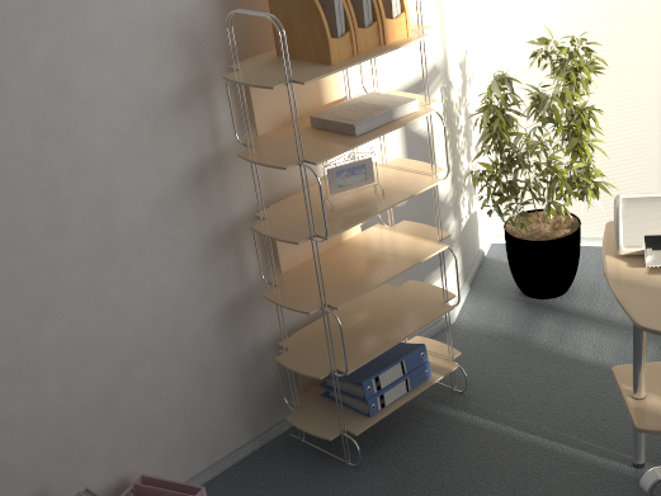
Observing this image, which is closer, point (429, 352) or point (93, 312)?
point (93, 312)

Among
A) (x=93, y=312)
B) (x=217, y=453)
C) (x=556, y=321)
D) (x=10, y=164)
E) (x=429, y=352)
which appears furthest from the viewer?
(x=556, y=321)

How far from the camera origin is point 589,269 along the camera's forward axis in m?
5.02

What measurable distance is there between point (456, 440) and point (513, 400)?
0.32 metres

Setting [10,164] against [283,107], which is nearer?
[10,164]

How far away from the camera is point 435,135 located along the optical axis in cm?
448

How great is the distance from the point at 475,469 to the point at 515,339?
0.89 meters

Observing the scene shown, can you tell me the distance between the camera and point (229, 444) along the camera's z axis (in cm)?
403

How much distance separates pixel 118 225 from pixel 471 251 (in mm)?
2069

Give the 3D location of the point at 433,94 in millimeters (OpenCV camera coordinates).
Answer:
(403, -597, 4430)

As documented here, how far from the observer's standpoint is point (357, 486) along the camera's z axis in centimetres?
380

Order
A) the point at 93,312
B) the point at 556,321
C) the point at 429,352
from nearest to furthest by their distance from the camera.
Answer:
the point at 93,312 → the point at 429,352 → the point at 556,321

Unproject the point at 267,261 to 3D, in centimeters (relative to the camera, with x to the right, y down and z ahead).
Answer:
(-22, 5, 396)

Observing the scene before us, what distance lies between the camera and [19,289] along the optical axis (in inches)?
131

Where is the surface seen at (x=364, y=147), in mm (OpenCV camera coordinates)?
(128, -365, 4173)

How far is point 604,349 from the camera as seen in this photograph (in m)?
4.38

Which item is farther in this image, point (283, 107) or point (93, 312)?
point (283, 107)

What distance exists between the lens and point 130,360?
3645 millimetres

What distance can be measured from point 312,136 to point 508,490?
1.33 metres

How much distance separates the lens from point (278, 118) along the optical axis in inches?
148

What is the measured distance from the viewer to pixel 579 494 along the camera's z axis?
3593 millimetres

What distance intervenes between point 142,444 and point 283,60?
135 centimetres

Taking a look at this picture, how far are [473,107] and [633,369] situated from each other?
1895 mm
